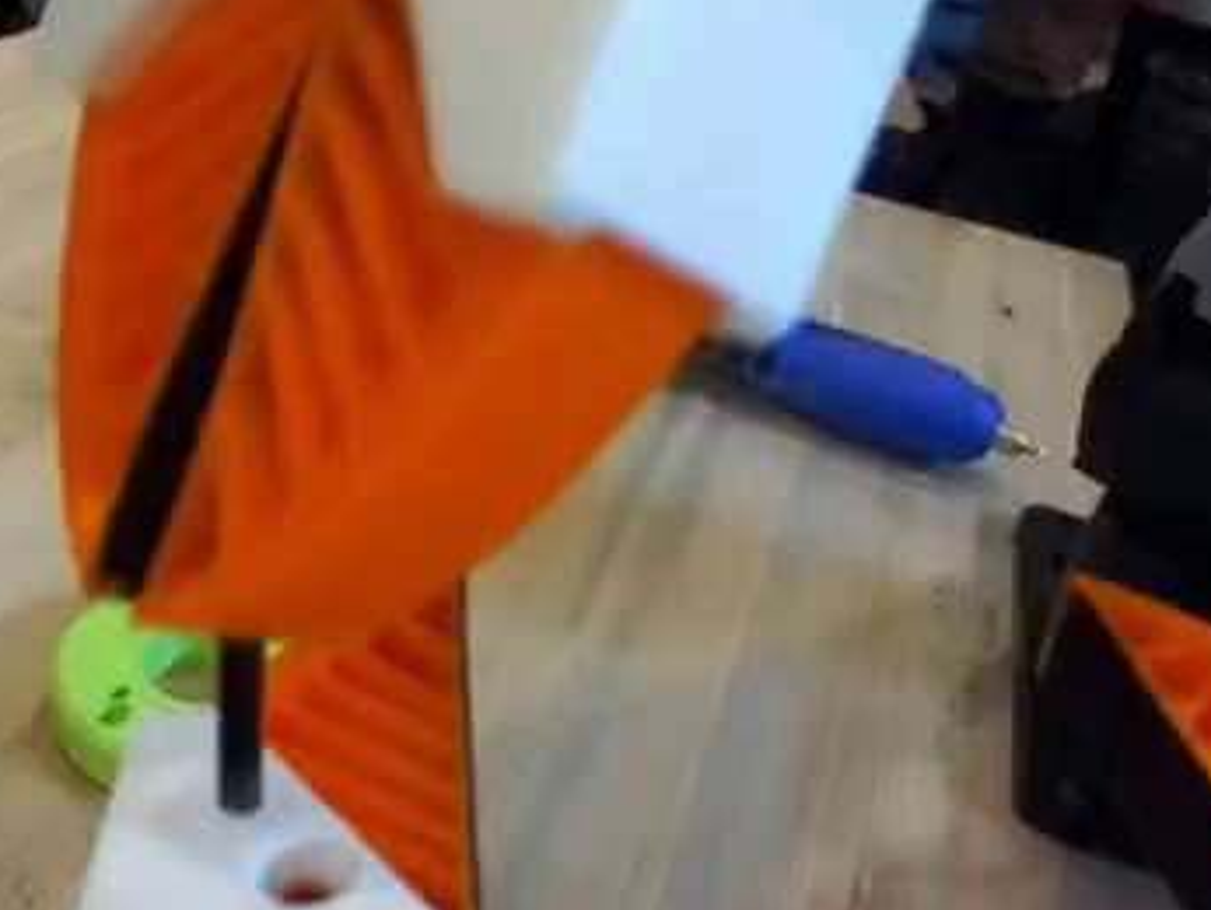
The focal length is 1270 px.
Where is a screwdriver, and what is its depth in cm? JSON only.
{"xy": [894, 400], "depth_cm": 57.8}
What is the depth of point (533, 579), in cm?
47.7
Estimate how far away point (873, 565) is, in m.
0.52
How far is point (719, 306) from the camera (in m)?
0.11
